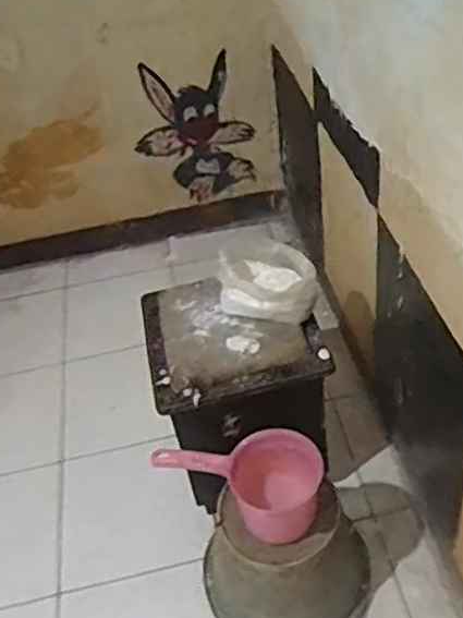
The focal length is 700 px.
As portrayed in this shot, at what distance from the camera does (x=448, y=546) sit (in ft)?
4.14

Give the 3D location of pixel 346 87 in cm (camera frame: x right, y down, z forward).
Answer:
(20.6, -39.5, 122.5)

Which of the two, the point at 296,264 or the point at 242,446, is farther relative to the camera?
the point at 296,264

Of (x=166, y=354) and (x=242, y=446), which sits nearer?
(x=242, y=446)

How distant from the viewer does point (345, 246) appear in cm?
155.9

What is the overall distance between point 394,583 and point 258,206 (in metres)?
1.16

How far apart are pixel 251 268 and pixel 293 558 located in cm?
49.0

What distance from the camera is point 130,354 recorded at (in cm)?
165.1

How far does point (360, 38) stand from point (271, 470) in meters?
0.69

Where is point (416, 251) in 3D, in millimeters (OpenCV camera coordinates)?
(281, -88, 1043)

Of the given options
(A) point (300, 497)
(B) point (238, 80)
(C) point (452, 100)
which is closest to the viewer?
(C) point (452, 100)

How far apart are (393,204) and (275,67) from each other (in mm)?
912

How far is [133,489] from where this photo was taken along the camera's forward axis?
149.9 centimetres

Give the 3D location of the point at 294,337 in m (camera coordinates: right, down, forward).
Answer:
(0.106, 0.047, 1.162)

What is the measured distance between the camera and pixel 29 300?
1.96m

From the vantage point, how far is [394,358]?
1320 millimetres

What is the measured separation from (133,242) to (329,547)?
3.931ft

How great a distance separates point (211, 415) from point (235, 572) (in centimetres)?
24.4

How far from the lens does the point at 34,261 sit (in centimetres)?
198.5

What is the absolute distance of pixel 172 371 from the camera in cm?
116.3

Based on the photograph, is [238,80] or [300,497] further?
[238,80]

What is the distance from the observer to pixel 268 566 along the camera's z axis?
1088mm

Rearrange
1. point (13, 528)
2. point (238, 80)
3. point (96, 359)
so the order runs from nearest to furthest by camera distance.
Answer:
point (13, 528) < point (96, 359) < point (238, 80)
